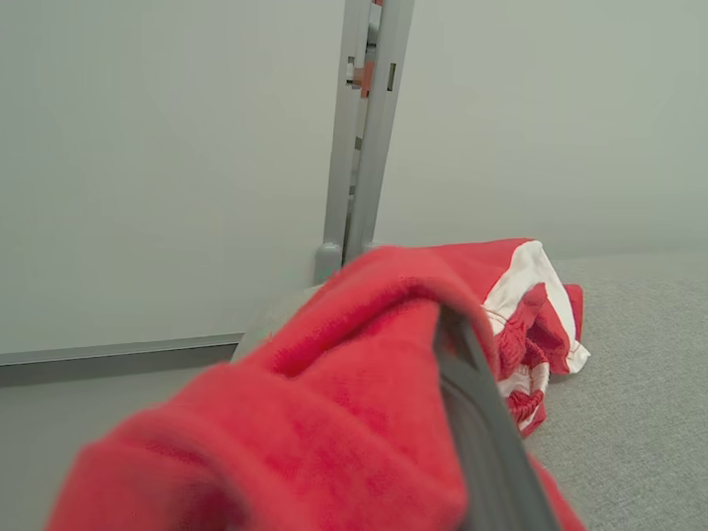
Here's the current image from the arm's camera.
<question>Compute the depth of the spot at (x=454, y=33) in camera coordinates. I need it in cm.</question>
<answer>61.5 centimeters</answer>
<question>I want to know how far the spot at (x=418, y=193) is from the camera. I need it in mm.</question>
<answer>733 millimeters</answer>
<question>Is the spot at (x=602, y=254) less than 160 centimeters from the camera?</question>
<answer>yes</answer>
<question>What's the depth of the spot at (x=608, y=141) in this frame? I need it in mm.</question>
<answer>769 millimeters</answer>
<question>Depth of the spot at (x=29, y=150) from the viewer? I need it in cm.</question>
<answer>56.9 centimeters</answer>
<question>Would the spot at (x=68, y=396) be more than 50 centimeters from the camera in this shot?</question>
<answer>yes</answer>
